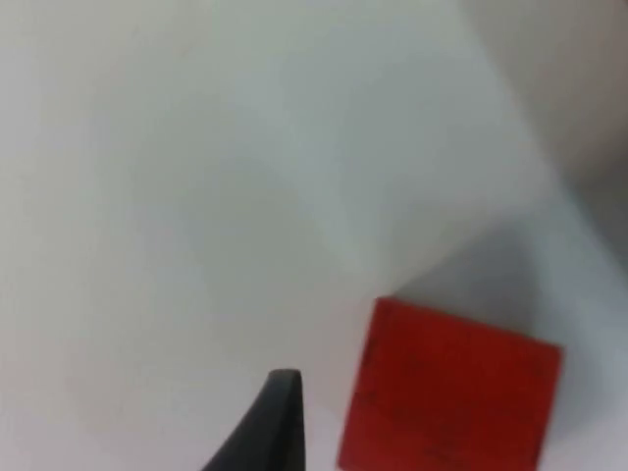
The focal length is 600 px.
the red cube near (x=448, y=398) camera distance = 15.7 centimeters
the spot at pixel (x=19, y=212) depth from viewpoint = 24.3 centimeters
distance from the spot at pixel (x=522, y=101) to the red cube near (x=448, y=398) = 11.1 centimeters
